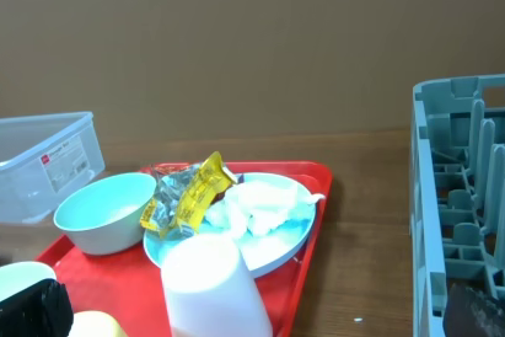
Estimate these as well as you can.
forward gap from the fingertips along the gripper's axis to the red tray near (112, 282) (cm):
24
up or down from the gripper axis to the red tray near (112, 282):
down
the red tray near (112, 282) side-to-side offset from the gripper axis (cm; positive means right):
-14
